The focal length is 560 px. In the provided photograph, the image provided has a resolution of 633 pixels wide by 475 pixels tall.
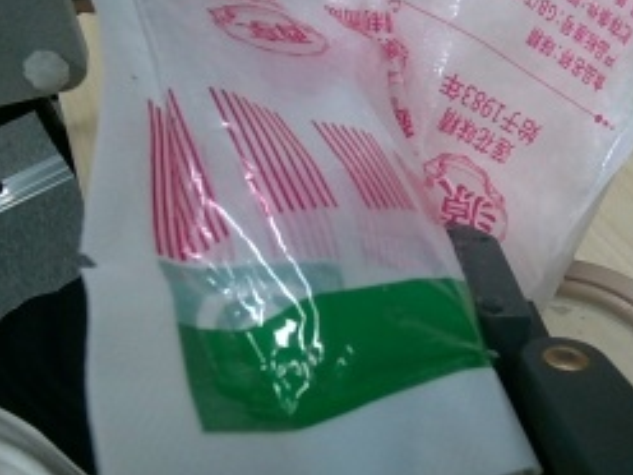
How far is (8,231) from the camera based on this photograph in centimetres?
138.6

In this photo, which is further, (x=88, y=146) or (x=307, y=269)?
(x=88, y=146)

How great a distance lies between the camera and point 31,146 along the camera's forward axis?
1.542m

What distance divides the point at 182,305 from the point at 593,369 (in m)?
0.052

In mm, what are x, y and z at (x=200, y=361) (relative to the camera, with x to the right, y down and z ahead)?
(-13, 14, 64)

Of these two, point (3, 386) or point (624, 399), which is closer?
point (624, 399)

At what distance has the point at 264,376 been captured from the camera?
64 millimetres

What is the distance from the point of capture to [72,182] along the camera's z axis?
1418 mm

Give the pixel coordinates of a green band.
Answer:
[325, 351]

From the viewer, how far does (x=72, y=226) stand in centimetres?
133.8

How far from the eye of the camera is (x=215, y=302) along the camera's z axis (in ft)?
0.224

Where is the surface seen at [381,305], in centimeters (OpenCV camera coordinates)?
(0.9, 0.9, 7.1)

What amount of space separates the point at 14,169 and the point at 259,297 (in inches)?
64.23

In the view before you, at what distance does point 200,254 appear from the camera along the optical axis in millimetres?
71

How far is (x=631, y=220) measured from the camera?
0.234 metres

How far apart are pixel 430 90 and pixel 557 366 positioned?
0.079m

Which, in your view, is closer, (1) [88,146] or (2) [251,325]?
(2) [251,325]
